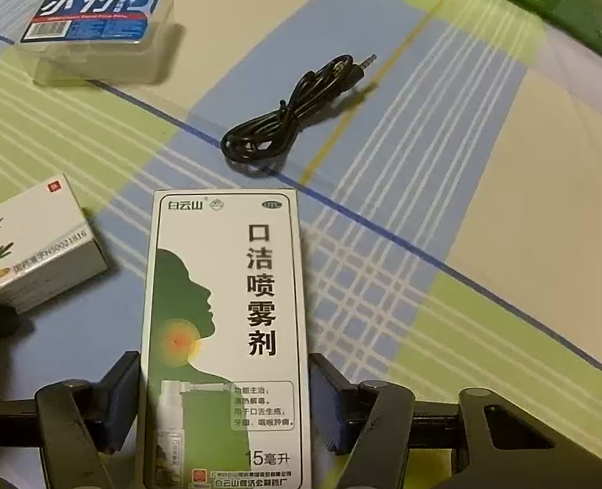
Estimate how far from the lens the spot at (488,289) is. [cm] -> Around 20.8 cm.
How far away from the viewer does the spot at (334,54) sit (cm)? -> Around 26.2 cm.
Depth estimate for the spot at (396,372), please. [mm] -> Around 187 mm.
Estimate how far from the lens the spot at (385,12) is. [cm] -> Around 28.6 cm.
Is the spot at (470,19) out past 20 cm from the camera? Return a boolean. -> True
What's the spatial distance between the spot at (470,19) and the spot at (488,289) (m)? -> Around 0.201 m.
